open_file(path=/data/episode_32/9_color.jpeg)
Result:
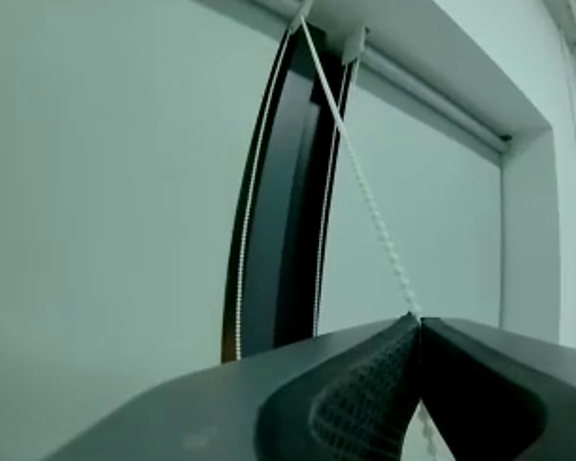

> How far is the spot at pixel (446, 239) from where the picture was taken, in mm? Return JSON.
{"value_mm": 669}
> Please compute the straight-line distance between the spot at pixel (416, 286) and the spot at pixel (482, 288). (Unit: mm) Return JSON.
{"value_mm": 304}
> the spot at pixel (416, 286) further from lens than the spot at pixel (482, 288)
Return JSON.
{"value": false}
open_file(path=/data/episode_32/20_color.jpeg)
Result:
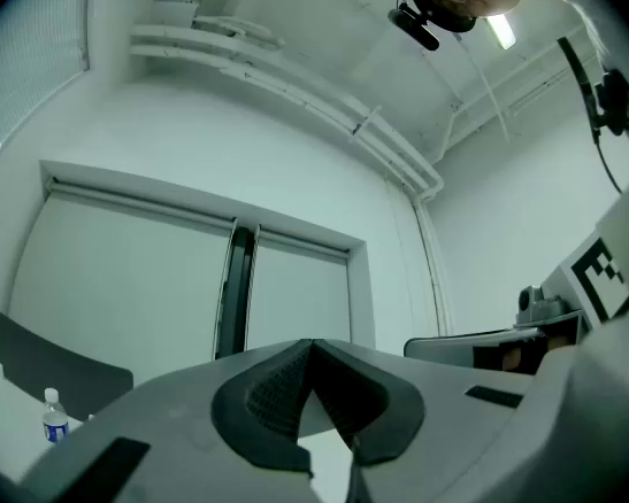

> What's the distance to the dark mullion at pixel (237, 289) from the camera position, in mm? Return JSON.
{"value_mm": 874}
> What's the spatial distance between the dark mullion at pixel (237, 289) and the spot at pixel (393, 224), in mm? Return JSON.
{"value_mm": 1459}
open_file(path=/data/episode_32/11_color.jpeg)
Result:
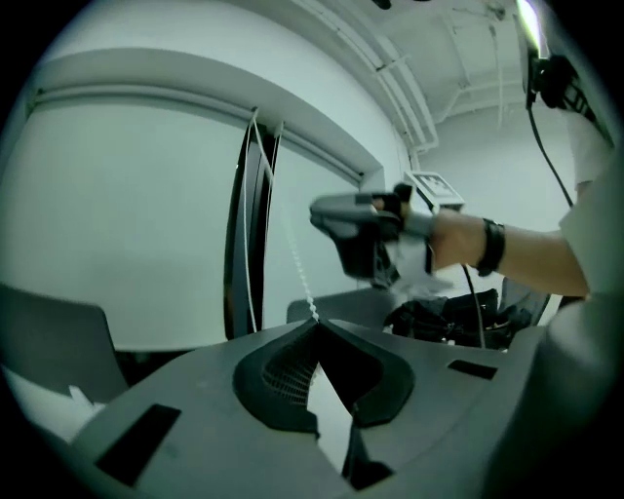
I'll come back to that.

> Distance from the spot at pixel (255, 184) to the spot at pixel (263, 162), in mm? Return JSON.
{"value_mm": 154}
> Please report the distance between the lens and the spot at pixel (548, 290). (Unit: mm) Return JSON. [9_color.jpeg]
{"value_mm": 624}
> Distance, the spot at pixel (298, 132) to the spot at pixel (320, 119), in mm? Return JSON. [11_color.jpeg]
{"value_mm": 137}
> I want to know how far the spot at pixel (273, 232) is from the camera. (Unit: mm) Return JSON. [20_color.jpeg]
{"value_mm": 1044}
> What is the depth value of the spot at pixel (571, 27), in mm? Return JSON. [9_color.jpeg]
{"value_mm": 893}
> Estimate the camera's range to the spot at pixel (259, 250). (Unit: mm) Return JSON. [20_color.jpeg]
{"value_mm": 992}
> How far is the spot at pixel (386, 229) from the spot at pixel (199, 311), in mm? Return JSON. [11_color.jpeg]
{"value_mm": 597}
